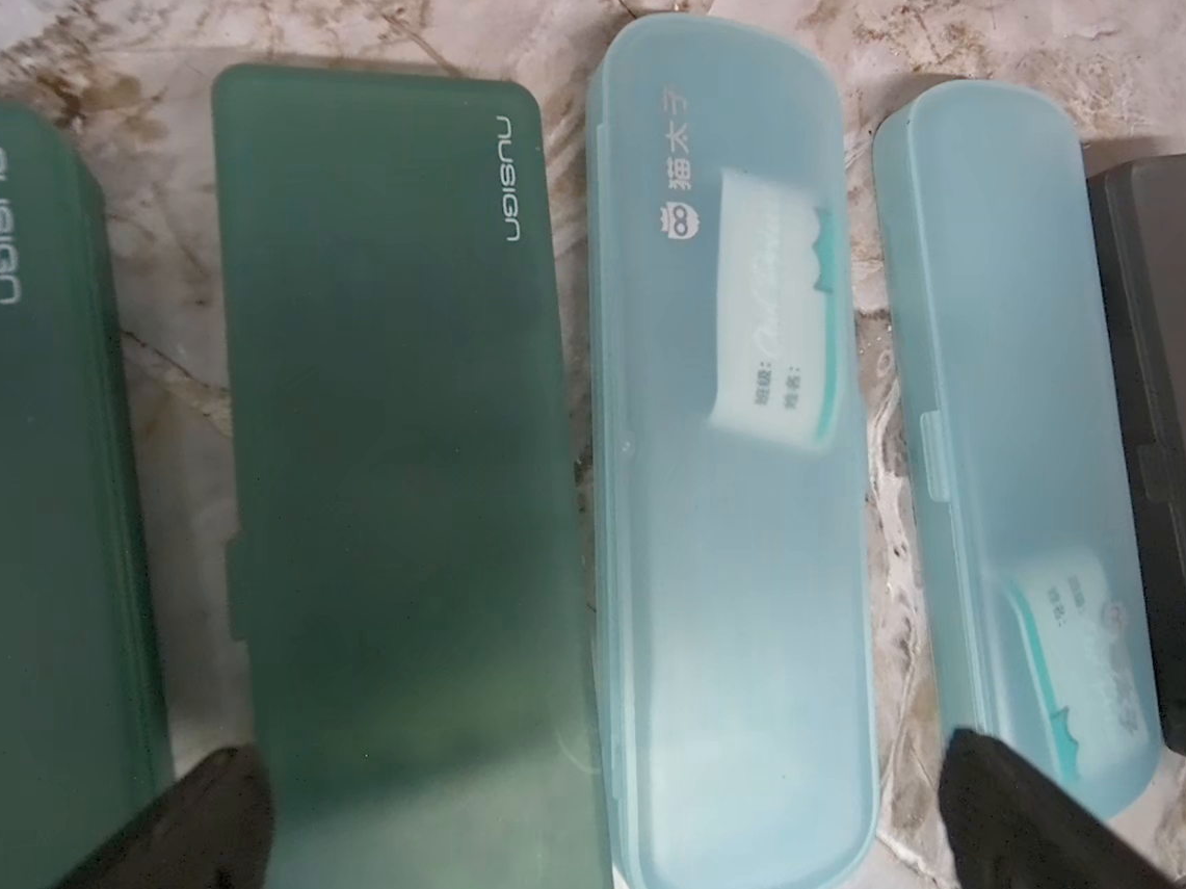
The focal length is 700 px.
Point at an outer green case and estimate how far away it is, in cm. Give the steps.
Pixel: (406, 556)
Edge pixels: (239, 538), (575, 510)
Apparent size = √((575 − 239)² + (538 − 510)²) = 337 px
Real size ≈ 6.6 cm
Depth = focal length × real size ÷ apparent size = 700 × 6.6 ÷ 337 = 13.7 cm
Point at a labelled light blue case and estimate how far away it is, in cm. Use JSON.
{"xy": [996, 301], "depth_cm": 21.6}
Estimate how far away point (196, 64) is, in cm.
16.0
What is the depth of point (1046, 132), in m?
0.230
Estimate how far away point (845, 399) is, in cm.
19.3
